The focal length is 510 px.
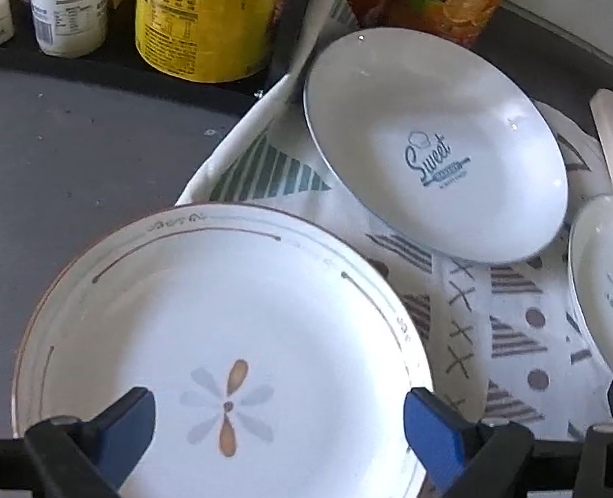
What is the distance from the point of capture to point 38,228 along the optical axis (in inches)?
11.00

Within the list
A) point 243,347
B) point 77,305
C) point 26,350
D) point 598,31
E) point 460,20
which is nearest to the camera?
point 26,350

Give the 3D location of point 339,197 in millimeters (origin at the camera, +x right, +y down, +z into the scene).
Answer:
(21, -33, 331)

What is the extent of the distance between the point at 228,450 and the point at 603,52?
539 millimetres

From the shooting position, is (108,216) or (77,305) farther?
(108,216)

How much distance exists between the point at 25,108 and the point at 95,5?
0.286 ft

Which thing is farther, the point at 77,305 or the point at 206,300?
the point at 206,300

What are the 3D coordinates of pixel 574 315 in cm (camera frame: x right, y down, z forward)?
(20.1, 4.7, 34.4)

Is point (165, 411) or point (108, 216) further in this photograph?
point (108, 216)

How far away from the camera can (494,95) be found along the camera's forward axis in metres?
0.391

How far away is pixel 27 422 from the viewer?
20.0 centimetres

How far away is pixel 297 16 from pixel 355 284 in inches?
6.06

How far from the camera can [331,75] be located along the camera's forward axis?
34.6 cm

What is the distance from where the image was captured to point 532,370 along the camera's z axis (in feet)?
1.018

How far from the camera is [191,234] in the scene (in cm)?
26.8

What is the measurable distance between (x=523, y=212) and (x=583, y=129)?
17.5 centimetres

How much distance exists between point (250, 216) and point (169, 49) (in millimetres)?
125

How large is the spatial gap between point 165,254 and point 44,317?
7.3 centimetres

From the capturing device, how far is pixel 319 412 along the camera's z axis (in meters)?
0.261

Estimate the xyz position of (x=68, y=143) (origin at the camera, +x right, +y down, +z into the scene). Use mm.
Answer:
(-157, -72, 310)

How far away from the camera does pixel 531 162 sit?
373 millimetres

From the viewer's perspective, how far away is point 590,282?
14.13 inches

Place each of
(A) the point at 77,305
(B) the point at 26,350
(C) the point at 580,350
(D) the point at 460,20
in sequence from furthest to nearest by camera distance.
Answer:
1. (D) the point at 460,20
2. (C) the point at 580,350
3. (A) the point at 77,305
4. (B) the point at 26,350
